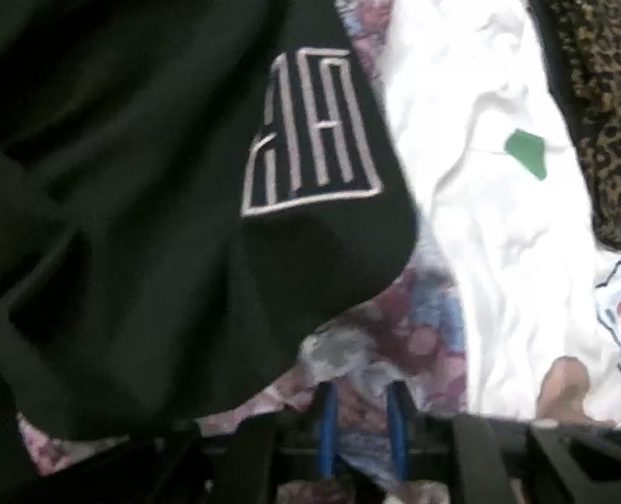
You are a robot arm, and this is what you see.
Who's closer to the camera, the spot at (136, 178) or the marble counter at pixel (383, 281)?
not found
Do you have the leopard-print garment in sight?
yes
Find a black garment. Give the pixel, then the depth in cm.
(125, 103), 18.3 centimeters
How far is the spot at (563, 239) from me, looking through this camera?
32.6 centimeters
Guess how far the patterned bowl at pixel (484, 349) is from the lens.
patterned bowl not found
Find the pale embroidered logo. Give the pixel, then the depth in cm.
(312, 134), 21.4 centimeters
